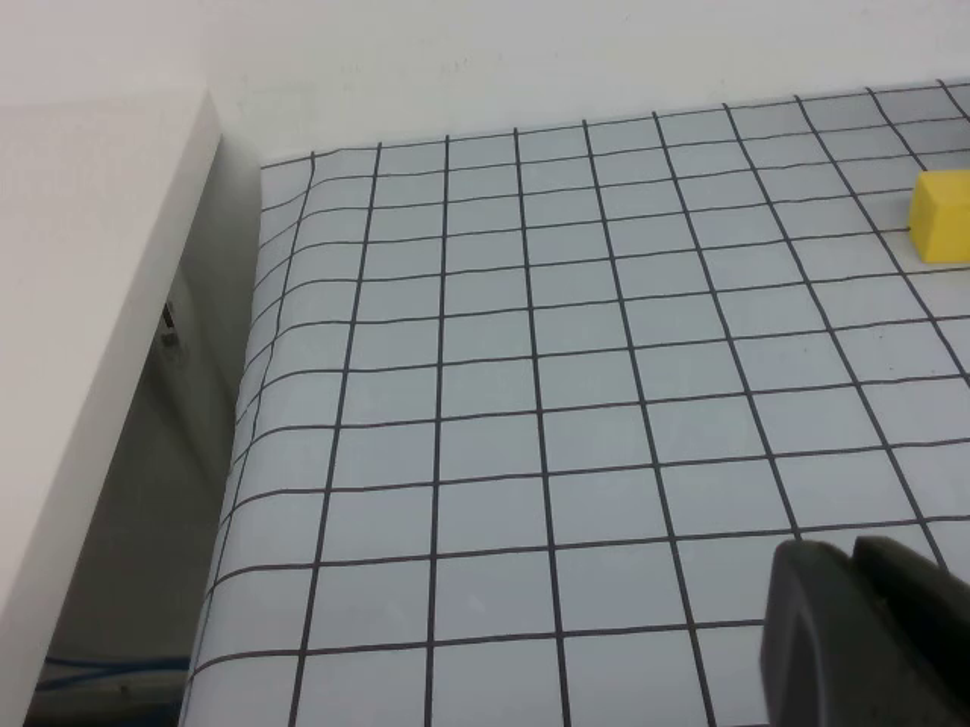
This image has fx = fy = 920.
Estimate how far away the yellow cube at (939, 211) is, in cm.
52.6
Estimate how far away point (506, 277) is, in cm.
57.0
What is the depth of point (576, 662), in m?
0.364
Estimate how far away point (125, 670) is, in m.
0.899
